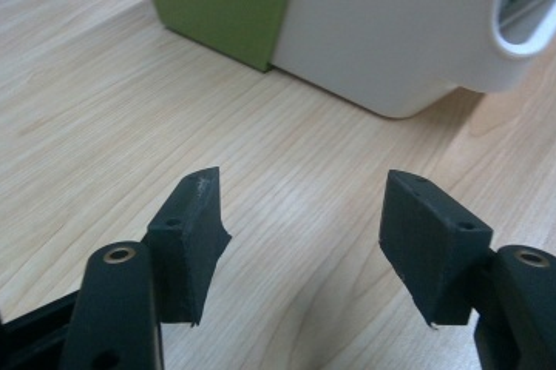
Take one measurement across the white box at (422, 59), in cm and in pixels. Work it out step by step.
Actual size ~ 13.5 cm
Edge pixels: (272, 59), (533, 59)
Size in the image = 533 - 272 = 261 px
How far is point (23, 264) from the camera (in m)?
0.16
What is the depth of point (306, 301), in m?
0.13
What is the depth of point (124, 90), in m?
0.23
